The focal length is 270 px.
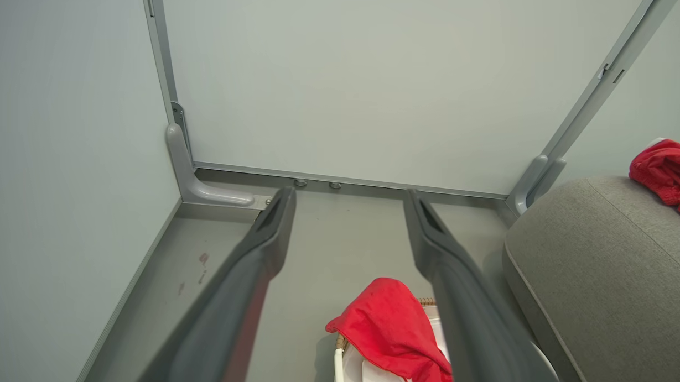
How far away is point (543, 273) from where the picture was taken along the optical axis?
1.658 ft

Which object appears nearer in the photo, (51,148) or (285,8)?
(51,148)

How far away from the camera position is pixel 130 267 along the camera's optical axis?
429 mm

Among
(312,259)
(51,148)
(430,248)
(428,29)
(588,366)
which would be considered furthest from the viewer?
(312,259)

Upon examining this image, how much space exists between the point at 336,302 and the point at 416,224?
52.1 cm

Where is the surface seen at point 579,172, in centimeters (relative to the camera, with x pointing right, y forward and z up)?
(73.6, 80.0, 5.6)

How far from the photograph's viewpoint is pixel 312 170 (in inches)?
29.04

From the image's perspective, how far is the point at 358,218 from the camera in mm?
764

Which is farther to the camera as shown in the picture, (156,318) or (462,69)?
(462,69)

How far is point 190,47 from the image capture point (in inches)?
20.36

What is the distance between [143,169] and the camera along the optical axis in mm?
433

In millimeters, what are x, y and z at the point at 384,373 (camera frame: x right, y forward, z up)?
(65, 390, -263)

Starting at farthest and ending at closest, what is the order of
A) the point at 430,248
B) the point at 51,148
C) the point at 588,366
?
1. the point at 588,366
2. the point at 51,148
3. the point at 430,248

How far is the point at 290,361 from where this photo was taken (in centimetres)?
47.0

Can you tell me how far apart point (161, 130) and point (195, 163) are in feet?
0.761

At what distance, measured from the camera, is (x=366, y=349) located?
1.211 feet

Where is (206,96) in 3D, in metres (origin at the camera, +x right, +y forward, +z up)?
(-0.293, 0.583, 0.209)

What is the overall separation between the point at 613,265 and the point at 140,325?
2.568 feet

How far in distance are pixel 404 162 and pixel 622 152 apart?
67.3cm

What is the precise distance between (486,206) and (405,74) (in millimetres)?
570

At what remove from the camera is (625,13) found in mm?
526

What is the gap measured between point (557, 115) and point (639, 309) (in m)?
0.508

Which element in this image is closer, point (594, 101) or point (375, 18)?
point (375, 18)
